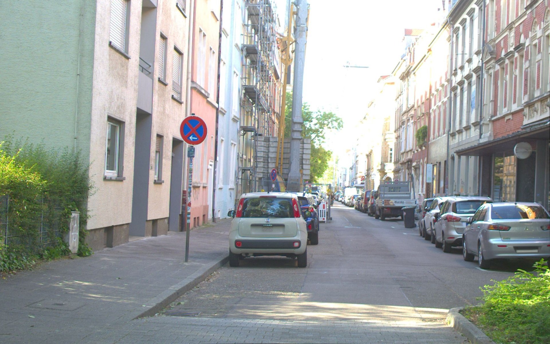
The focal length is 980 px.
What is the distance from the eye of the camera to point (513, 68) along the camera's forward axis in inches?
1665

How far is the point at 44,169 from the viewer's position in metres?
15.4

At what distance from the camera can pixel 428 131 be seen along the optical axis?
237ft

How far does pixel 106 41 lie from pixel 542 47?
20961mm

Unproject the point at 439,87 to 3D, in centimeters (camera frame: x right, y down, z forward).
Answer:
(1196, -578, 7071)

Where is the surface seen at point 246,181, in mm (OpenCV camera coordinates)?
(-1308, 659, 48292)

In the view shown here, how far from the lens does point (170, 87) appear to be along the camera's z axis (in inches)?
1072

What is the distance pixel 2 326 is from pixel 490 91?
1556 inches

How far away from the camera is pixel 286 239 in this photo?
64.9 feet

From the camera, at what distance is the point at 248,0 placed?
157ft

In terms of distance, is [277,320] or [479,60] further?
[479,60]

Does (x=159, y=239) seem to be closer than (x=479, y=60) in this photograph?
Yes

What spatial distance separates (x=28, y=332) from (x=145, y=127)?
1430 cm

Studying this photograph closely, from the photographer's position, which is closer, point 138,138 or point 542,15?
point 138,138

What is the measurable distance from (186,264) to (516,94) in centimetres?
2526

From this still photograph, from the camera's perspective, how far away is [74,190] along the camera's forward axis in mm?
17652

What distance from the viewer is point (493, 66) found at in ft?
153

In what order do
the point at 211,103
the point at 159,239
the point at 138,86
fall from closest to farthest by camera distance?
the point at 138,86 < the point at 159,239 < the point at 211,103

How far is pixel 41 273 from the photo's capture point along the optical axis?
14.9 m

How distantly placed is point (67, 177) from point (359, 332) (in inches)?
315

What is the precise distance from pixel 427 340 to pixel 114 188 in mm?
11501

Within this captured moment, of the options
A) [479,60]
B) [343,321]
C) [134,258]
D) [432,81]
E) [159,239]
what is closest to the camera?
[343,321]

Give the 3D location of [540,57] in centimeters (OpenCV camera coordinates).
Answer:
(970, -400, 3558)
